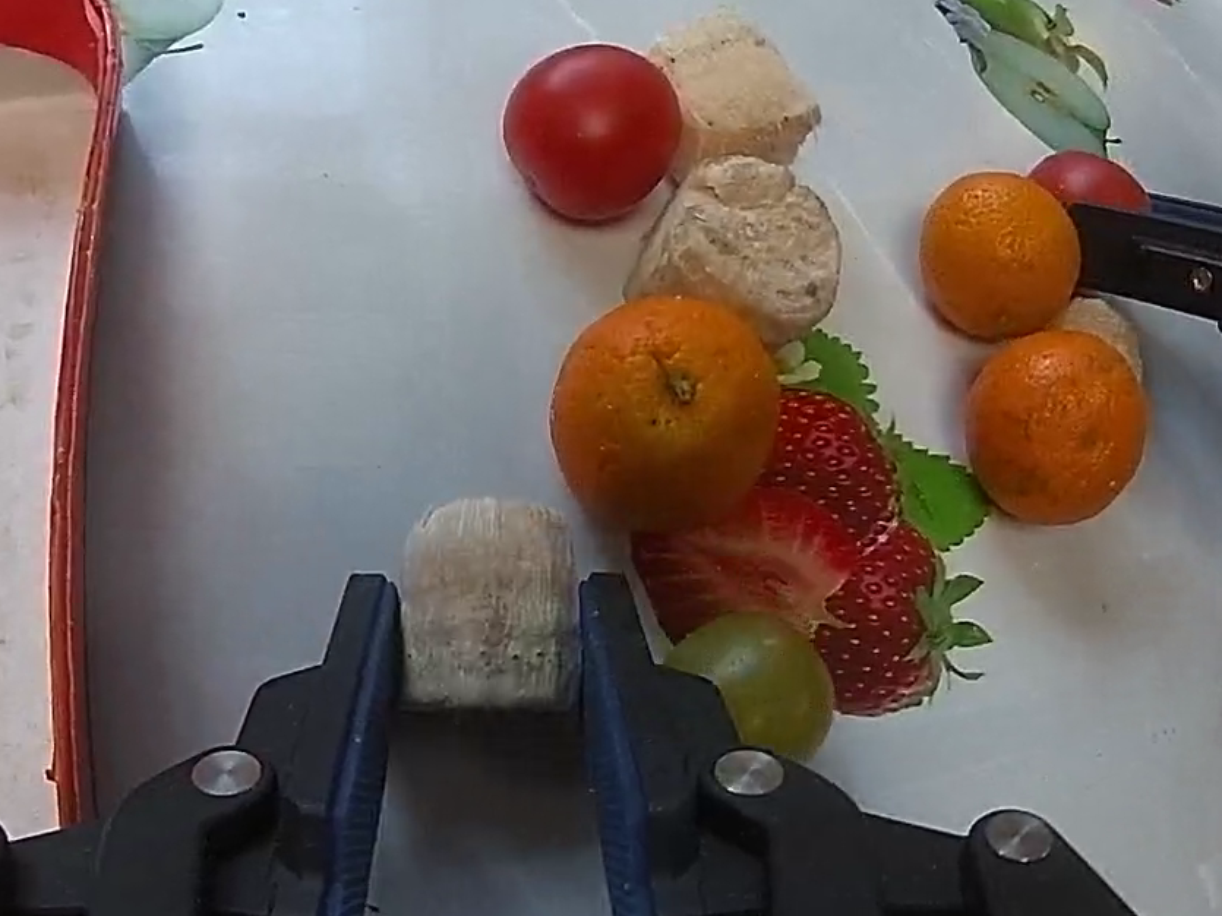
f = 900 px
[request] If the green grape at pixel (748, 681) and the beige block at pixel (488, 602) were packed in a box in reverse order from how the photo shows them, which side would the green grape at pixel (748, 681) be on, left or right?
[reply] Left.
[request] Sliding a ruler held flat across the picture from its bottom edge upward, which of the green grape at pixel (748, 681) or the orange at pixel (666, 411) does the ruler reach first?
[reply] The green grape.
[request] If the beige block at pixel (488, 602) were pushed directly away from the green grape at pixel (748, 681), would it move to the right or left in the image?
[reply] Left.
